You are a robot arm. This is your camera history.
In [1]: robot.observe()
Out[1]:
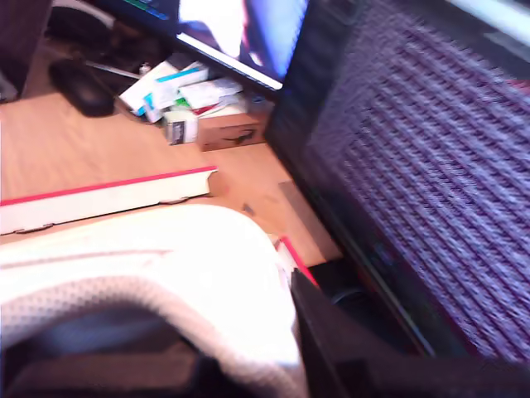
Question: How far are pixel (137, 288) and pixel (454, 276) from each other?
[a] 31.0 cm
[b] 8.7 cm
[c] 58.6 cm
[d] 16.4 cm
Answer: a

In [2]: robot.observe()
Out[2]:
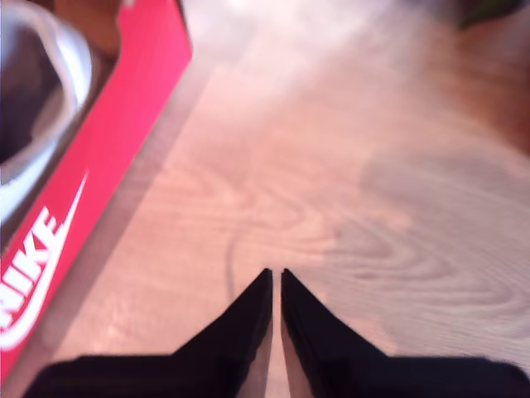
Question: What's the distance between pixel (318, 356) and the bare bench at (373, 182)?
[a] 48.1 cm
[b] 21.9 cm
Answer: b

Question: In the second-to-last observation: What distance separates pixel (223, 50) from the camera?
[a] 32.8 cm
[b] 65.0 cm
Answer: b

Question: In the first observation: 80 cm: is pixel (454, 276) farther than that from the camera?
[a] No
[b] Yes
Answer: a

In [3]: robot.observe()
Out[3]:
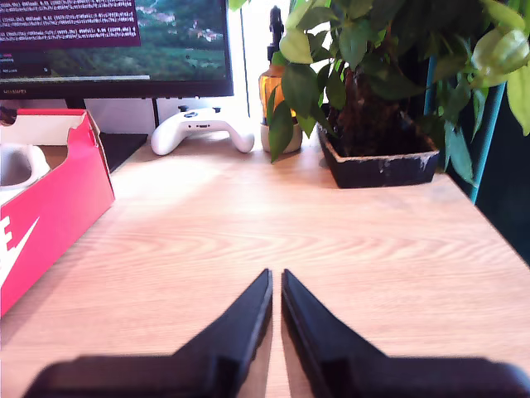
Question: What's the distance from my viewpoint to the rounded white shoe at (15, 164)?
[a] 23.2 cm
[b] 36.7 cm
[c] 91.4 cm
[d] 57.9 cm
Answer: b

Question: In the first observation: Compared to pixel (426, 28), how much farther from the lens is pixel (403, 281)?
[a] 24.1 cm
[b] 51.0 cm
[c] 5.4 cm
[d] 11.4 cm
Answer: c

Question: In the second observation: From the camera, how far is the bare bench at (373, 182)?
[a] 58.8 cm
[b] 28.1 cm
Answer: b

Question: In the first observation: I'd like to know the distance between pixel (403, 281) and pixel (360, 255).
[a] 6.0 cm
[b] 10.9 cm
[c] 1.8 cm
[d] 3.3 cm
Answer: a

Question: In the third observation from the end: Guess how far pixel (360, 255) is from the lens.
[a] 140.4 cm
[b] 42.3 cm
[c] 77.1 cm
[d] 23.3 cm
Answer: b

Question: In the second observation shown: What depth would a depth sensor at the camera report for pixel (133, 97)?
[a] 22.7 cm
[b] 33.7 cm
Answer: a

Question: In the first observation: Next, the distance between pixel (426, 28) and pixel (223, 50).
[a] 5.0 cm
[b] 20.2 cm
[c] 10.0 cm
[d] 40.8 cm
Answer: d

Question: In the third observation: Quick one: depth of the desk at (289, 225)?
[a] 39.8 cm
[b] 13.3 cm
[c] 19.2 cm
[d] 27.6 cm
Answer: a

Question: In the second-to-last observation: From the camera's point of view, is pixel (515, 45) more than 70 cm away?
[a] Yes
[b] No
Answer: b

